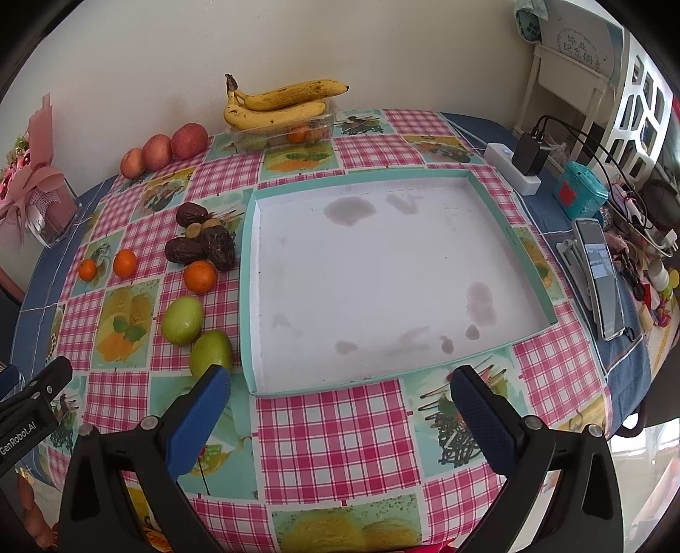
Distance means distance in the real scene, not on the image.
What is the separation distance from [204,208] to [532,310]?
419mm

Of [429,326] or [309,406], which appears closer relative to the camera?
[309,406]

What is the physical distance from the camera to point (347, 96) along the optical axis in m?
0.44

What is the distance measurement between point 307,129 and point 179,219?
0.23 metres

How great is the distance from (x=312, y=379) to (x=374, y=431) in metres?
0.07

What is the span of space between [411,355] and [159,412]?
247 millimetres

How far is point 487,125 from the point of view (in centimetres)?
46.1

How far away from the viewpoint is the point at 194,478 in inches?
6.33

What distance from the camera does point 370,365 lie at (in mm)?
214

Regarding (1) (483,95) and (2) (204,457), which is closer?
(2) (204,457)

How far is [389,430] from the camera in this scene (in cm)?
18.6

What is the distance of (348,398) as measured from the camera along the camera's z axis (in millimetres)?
202

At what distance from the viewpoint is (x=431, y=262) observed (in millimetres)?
261

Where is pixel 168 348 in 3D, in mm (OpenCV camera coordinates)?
(-177, 58, 227)

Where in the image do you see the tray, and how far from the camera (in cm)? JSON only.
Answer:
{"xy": [251, 298], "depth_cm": 24.0}

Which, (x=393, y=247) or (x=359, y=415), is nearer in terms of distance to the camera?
(x=359, y=415)

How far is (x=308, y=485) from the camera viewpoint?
6.41 inches

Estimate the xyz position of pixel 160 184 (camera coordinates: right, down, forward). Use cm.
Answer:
(-32.9, -19.9, 36.8)
